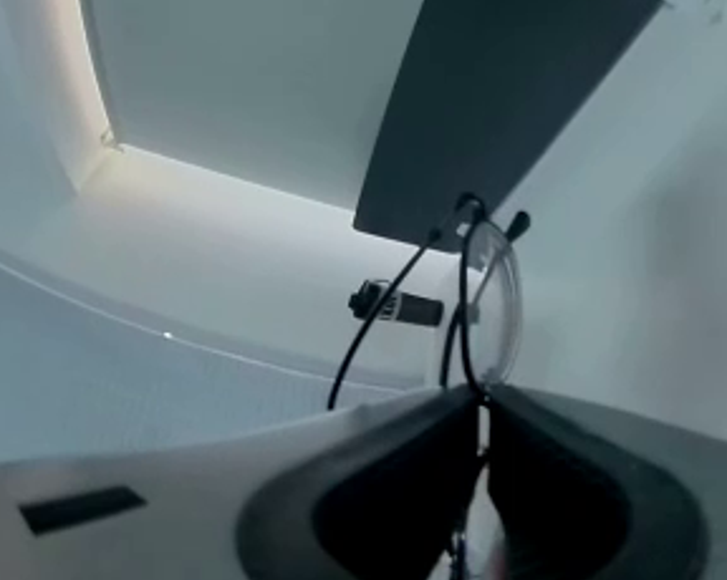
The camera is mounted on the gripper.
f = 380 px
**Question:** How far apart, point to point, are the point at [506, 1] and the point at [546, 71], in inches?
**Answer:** Approx. 4.3 inches

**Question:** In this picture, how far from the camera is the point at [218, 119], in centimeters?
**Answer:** Approx. 77.4 centimeters

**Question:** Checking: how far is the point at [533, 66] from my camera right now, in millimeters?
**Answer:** Approx. 367 millimeters

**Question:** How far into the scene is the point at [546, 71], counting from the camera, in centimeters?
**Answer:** Approx. 36.8 centimeters

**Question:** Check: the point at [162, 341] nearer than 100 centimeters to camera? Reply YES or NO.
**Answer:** YES

